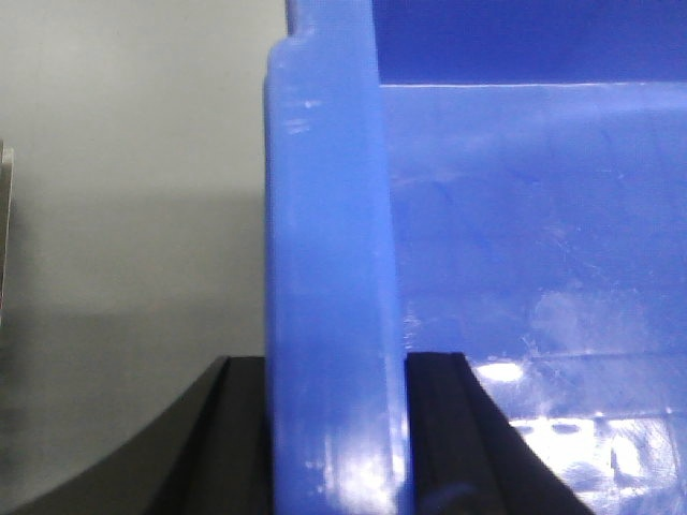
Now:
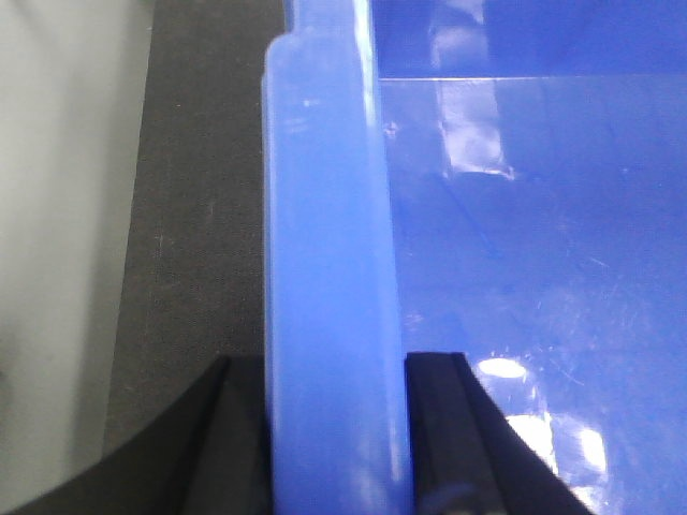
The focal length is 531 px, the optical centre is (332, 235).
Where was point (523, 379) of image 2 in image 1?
[520, 383]
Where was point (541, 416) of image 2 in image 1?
[538, 421]
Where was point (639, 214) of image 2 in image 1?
[637, 218]
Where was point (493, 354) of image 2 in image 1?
[490, 359]
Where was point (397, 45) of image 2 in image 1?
[399, 51]
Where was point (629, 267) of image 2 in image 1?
[628, 271]
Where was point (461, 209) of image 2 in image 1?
[461, 213]
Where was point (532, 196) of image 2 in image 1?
[532, 201]
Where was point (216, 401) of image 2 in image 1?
on the gripper
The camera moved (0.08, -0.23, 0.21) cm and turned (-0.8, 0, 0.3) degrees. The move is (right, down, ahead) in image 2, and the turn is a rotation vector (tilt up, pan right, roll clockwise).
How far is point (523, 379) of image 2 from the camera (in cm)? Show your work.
In image 1: (520, 383)
Lens distortion: small
Without the rotation = (520, 383) rotated by (0.8, 0, -0.3) degrees = (520, 374)
Shift in y = 374 - 379 = -5 px, too small to triangulate
Depth ≈ 26.0 cm
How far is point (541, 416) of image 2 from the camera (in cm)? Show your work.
In image 1: (538, 421)
Lens distortion: small
Without the rotation = (538, 421) rotated by (0.8, 0, -0.3) degrees = (538, 412)
Shift in y = 412 - 416 = -4 px, too small to triangulate
Depth ≈ 25.6 cm
